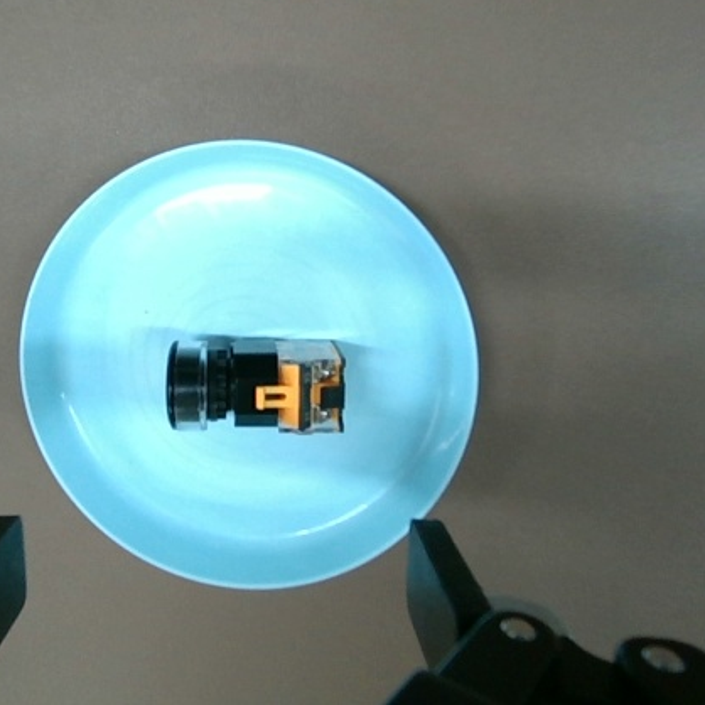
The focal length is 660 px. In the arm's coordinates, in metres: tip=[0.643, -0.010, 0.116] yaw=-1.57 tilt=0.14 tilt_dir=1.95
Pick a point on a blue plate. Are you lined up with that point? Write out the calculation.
Blue plate: at (117, 269)
Where the gripper would land: (259, 437)
Gap right in the picture ≈ -0.063 m
Gap up in the picture ≈ 0.063 m
Picture right, in the arm's axes = (cos(yaw), sin(yaw)) = (cos(-1.57), sin(-1.57)) = (0.001, -1.000)
Picture up, in the arm's axes = (-sin(yaw), cos(yaw)) = (1.000, 0.001)
Move = gap right * picture right + gap up * picture up = -0.063 * (0.001, -1.000) + 0.063 * (1.000, 0.001) = (0.063, 0.063) m
New position = tip + move = (0.643, -0.010) + (0.063, 0.063) = (0.706, 0.053) m
Length of the move = sqrt(0.063^2 + 0.063^2) = 0.089 m
Lined up (within 0.02 m)? 0.089 >= 0.02, so no
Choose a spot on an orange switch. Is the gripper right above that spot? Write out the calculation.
Orange switch: at (255, 385)
Where the gripper would land: (259, 437)
Gap right in the picture ≈ -0.001 m
Gap up in the picture ≈ 0.022 m
Picture right, in the arm's axes = (cos(yaw), sin(yaw)) = (cos(-1.57), sin(-1.57)) = (0.001, -1.000)
Picture up, in the arm's axes = (-sin(yaw), cos(yaw)) = (1.000, 0.001)
Move = gap right * picture right + gap up * picture up = -0.001 * (0.001, -1.000) + 0.022 * (1.000, 0.001) = (0.022, 0.001) m
New position = tip + move = (0.643, -0.010) + (0.022, 0.001) = (0.665, -0.009) m
Length of the move = sqrt(0.022^2 + 0.001^2) = 0.022 m
Lined up (within 0.02 m)? 0.022 >= 0.02, so no
